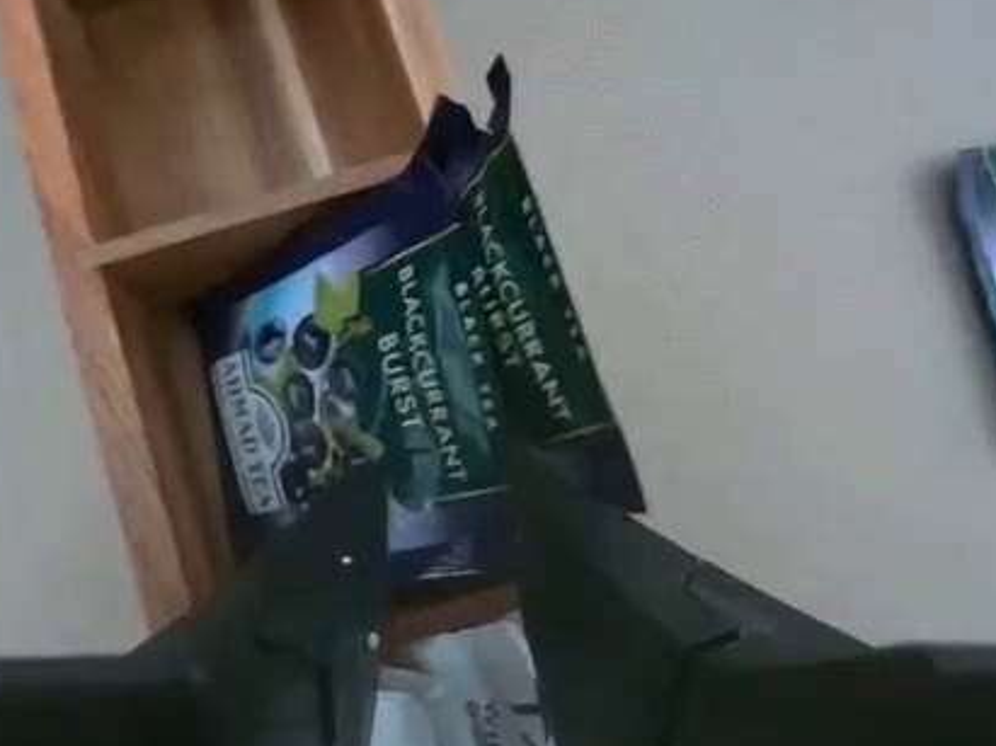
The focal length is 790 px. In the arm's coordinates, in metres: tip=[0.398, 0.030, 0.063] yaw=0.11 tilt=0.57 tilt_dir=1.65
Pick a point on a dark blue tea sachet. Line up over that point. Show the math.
Dark blue tea sachet: pixel (415, 371)
Going straight down, the gripper lands at: (450, 500)
Offset right in the image ≈ -0.006 m
Offset up in the image ≈ 0.022 m
Image right, in the arm's axes = (cos(yaw), sin(yaw)) = (cos(0.11), sin(0.11)) = (0.994, 0.110)
Image up, in the arm's axes = (-sin(yaw), cos(yaw)) = (-0.110, 0.994)
Move = offset right · image right + offset up · image up = -0.006 · (0.994, 0.110) + 0.022 · (-0.110, 0.994) = (-0.008, 0.021) m
Target = tip + move = (0.398, 0.030) + (-0.008, 0.021) = (0.390, 0.051) m
Distance to move = √((-0.008)² + 0.021²) = 0.022 m
Lined up to begin with (within 0.02 m)? 0.022 ≥ 0.02, so no
